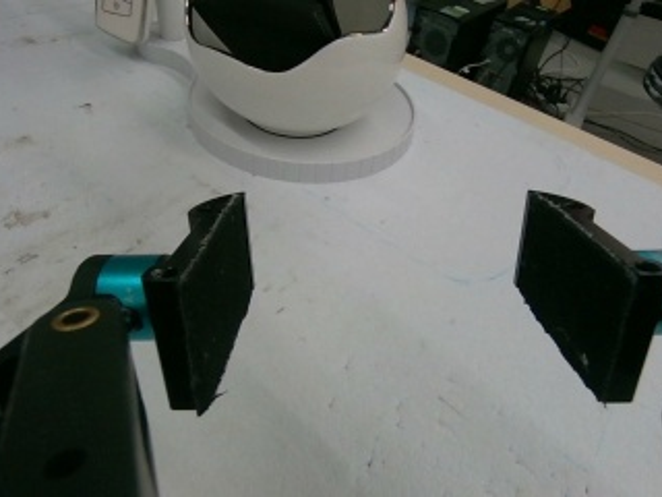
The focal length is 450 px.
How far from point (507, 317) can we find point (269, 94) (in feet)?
0.57

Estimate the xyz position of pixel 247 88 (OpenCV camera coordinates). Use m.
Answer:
(-0.046, -0.089, 0.250)

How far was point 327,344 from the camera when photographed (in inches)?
8.15

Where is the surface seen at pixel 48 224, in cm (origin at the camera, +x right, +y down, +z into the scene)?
(-14.8, -1.3, 24.1)

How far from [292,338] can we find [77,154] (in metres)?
0.19

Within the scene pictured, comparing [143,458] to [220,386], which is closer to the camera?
[143,458]

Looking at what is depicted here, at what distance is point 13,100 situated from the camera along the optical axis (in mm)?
318

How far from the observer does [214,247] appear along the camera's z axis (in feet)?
0.30

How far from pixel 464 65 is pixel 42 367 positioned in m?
1.70

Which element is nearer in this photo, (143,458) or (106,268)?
(143,458)

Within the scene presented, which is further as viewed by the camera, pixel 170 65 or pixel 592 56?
pixel 592 56

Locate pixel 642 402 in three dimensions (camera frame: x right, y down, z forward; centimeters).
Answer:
(14.4, 7.1, 20.0)

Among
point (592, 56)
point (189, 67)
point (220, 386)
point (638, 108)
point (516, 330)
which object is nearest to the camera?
point (220, 386)

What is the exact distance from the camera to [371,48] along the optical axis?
0.24m

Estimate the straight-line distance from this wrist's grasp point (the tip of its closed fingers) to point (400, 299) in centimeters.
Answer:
12.1

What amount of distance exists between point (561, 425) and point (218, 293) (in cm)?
17.0

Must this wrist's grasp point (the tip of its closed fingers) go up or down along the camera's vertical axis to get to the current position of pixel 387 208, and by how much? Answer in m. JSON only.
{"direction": "up", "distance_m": 0.031}

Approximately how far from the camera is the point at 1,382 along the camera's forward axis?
0.226ft

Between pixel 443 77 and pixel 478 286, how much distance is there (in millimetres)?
282

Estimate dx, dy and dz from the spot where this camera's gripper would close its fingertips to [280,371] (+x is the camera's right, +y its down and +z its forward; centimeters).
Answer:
(-3.5, 4.7, 8.4)

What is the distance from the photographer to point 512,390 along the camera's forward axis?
7.85 inches

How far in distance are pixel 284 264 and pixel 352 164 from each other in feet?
0.29

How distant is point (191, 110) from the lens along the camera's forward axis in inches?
12.16

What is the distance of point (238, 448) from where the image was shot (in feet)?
0.57

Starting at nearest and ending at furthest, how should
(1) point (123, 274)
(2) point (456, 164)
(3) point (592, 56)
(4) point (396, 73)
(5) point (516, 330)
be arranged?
(1) point (123, 274), (5) point (516, 330), (4) point (396, 73), (2) point (456, 164), (3) point (592, 56)

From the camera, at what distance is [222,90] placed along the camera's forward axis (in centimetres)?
26.3

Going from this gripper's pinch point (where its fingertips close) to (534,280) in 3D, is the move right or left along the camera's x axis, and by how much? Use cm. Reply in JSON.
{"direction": "right", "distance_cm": 3.3}
